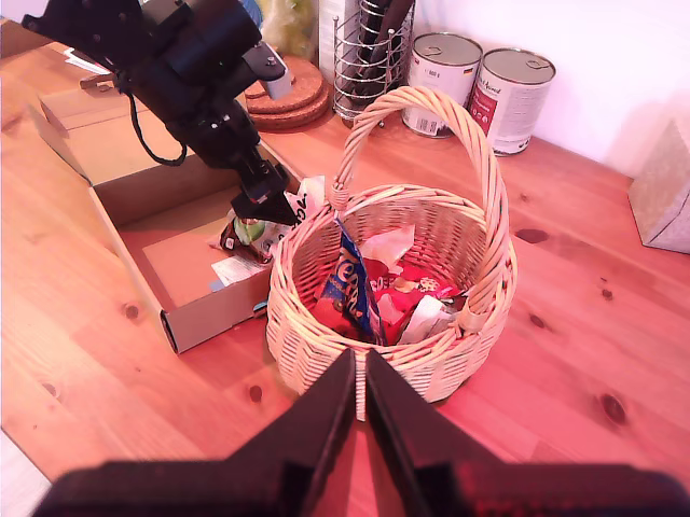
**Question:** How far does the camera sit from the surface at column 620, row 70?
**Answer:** about 642 mm

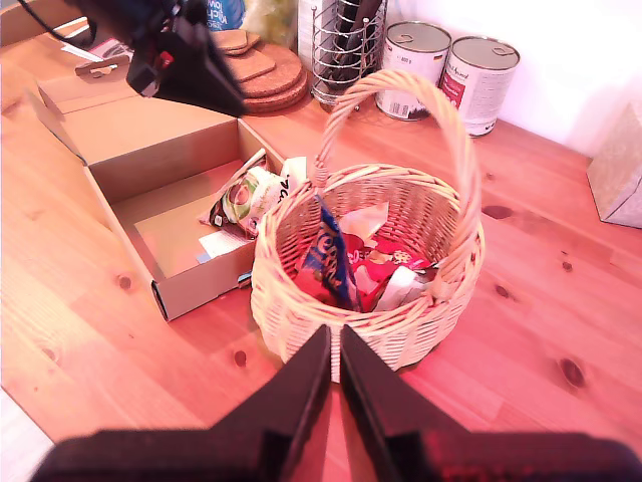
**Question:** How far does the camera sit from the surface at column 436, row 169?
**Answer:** about 660 mm

